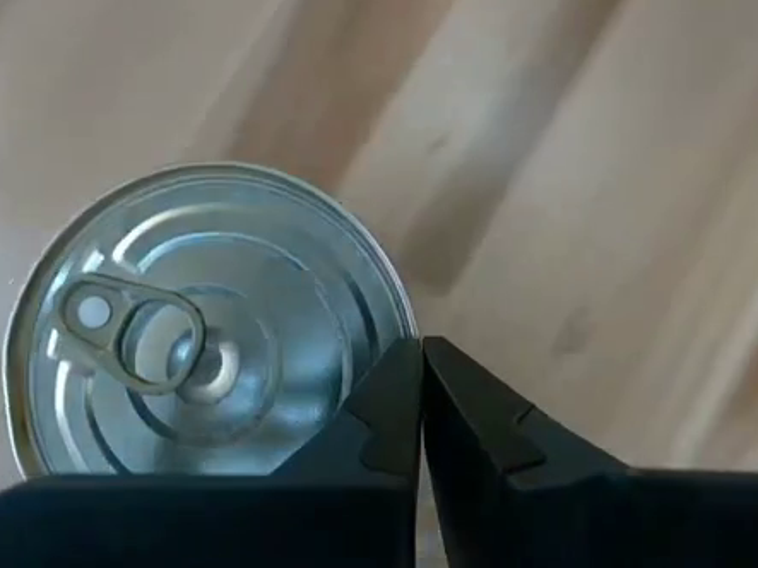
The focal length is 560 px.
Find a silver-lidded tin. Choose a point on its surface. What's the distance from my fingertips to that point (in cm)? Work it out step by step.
Where the fingertips would meet: at (424, 365), depth ≈ 11.0 cm
Silver-lidded tin: at (211, 312), depth ≈ 12.6 cm
Ahead = object depth - fingertip depth = 12.6 - 11.0 = 1.6 cm
Right of the fingertips ≈ -4.7 cm
Down from the fingertips ≈ -0.9 cm
Straight-line distance = √(ahead² + right² + down²) = √(1.6² + (-4.7)² + (-0.9)²) = 5.0 cm
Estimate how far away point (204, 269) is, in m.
0.126
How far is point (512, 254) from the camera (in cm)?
16.2
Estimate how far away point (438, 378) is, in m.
0.085
